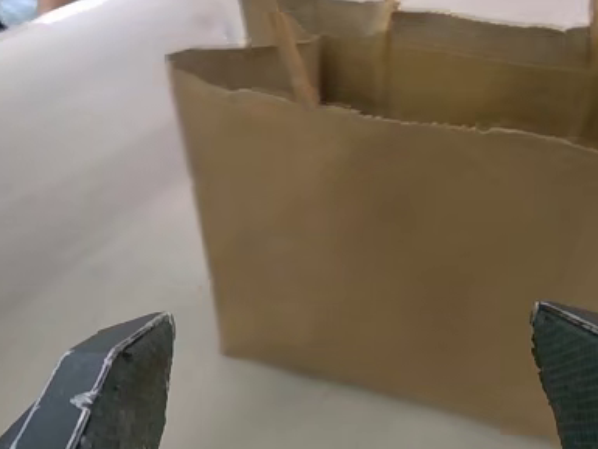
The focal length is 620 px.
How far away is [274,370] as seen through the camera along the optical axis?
0.283 meters

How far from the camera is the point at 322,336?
0.253 meters

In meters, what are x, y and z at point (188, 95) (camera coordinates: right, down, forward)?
(-0.038, -0.044, 0.214)

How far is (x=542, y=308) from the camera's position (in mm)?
98

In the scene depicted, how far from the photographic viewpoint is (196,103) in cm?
21.4

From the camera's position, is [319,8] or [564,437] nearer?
[564,437]

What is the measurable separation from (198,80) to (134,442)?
15.2 cm

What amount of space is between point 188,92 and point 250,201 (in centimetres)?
4.5

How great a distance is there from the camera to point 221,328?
0.277m

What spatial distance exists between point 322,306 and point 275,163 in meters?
0.063

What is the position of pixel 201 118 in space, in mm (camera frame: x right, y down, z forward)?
(-35, -37, 217)

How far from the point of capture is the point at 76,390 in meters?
0.068

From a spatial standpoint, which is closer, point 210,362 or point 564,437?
point 564,437

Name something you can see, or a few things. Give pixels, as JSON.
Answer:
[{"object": "bag", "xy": [457, 277]}]

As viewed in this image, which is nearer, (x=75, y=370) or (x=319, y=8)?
(x=75, y=370)

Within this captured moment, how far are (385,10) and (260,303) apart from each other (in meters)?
0.128

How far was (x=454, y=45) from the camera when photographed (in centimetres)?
23.8

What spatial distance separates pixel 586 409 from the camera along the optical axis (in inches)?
3.25
